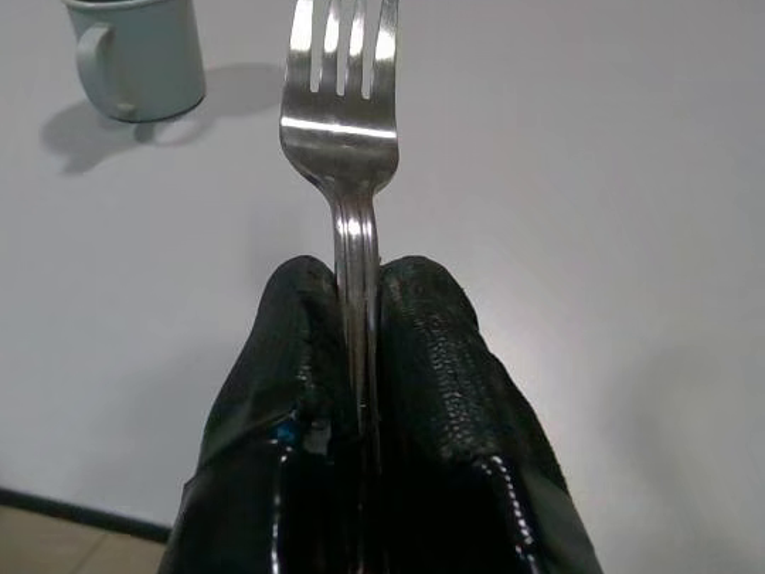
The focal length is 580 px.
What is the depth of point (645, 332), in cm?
22.8
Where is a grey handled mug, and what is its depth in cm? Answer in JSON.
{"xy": [133, 13], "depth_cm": 32.5}
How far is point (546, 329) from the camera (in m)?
0.232
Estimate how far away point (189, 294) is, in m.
0.259
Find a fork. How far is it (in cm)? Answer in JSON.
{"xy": [337, 125], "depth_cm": 12.0}
